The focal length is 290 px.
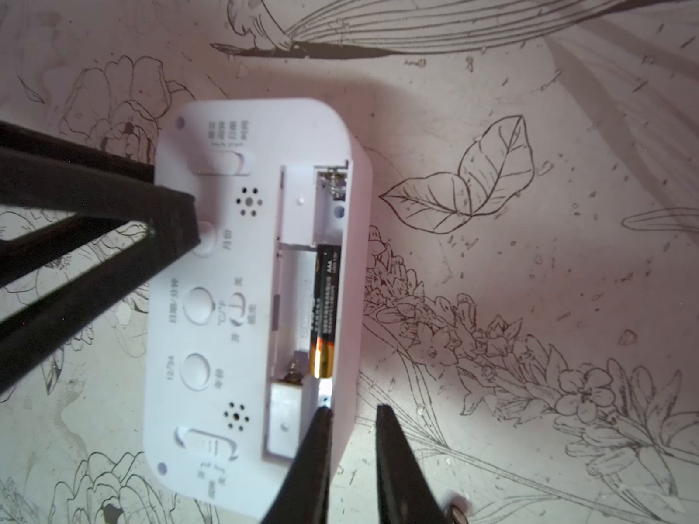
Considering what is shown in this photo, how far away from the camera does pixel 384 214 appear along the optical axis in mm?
137

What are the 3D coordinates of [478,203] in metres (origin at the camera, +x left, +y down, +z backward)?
(-0.056, -0.024, -0.128)

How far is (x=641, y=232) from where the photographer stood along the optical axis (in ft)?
0.375

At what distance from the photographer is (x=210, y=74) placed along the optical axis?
15.5cm

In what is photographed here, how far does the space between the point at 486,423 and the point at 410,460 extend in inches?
3.05

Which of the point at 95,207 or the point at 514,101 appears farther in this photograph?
the point at 514,101

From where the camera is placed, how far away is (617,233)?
116 millimetres

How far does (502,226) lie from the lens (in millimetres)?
126

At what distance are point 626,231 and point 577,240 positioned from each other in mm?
17

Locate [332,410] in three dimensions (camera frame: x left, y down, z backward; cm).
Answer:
(0.6, 4.6, -10.0)

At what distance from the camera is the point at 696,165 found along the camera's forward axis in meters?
0.110

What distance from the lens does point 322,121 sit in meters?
0.094

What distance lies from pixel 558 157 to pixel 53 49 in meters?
0.285

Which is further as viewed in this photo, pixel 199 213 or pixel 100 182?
pixel 199 213

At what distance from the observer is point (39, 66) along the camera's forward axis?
0.182 metres

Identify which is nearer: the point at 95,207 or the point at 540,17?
the point at 95,207

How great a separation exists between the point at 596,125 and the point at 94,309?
0.179m
